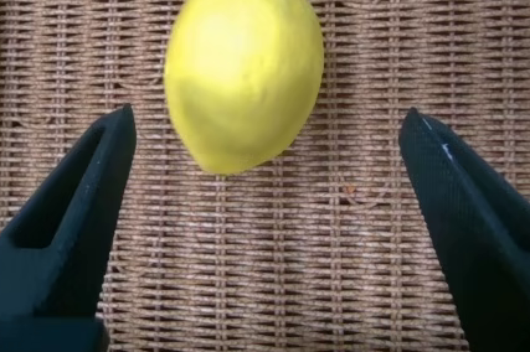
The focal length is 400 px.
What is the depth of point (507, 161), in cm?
19.7
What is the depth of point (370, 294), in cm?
19.3
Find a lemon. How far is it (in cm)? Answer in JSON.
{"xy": [243, 57], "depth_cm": 14.8}
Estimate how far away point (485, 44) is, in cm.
20.1
